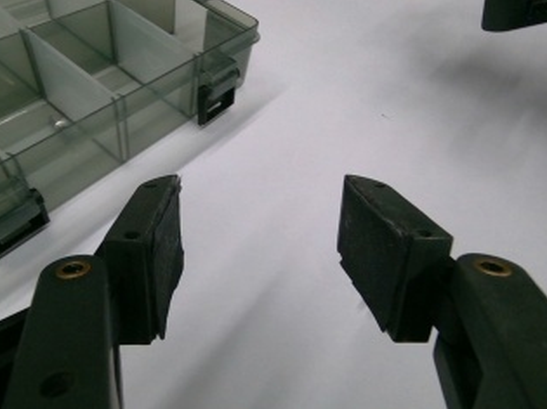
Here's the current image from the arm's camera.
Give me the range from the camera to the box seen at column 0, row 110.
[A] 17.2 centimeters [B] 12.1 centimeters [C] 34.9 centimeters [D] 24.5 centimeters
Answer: [A]
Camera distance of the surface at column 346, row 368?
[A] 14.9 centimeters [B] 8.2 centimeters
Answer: [A]
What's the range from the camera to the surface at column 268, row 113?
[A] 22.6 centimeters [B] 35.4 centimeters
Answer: [A]
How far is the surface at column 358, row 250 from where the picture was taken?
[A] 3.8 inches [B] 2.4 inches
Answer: [A]
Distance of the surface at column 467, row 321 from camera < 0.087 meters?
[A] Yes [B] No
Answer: [A]
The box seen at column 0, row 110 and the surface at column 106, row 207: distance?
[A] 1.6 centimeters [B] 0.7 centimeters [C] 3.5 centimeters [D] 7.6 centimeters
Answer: [D]
